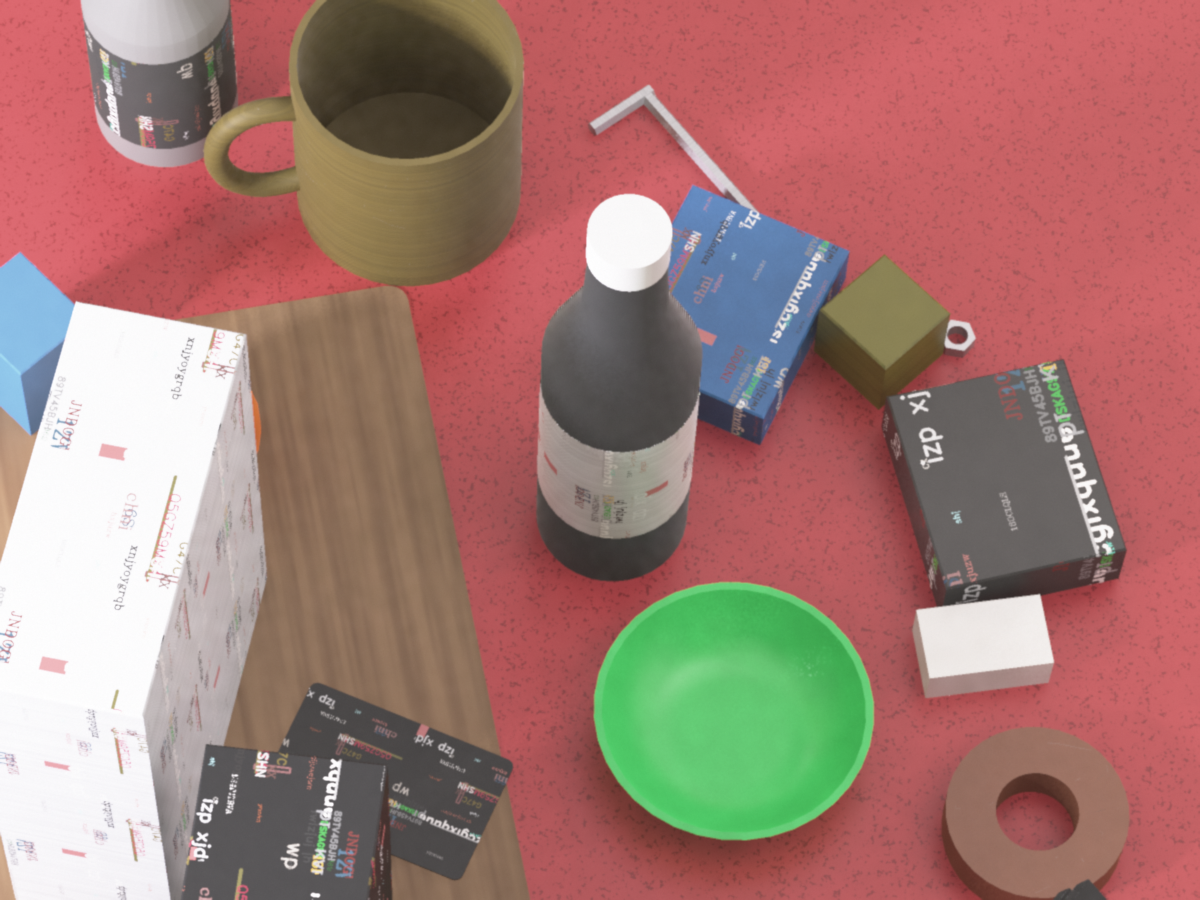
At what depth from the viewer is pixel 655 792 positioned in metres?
1.852

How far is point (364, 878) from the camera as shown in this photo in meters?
1.668

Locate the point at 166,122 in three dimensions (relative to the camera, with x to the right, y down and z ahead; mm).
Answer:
(-175, -132, 1951)

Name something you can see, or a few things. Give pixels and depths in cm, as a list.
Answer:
- bowl (733,711): 187.7 cm
- nut (963,331): 195.4 cm

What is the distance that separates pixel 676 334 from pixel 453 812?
0.720 feet

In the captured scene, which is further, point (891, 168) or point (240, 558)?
point (891, 168)

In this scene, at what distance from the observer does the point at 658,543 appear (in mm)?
1887

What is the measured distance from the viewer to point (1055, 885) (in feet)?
6.012

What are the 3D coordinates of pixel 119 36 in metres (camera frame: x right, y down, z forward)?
(-0.189, -0.162, 1.898)

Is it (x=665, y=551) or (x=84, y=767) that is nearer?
(x=84, y=767)

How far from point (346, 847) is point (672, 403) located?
0.727ft

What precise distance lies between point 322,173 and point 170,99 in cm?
7.6

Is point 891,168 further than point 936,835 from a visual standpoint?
Yes

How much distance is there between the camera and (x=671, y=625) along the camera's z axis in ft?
6.157

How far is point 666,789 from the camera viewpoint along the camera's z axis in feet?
6.094

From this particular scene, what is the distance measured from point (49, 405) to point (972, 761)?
1.292 ft

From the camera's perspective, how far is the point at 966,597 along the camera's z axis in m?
1.889

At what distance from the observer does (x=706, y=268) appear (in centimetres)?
194.0
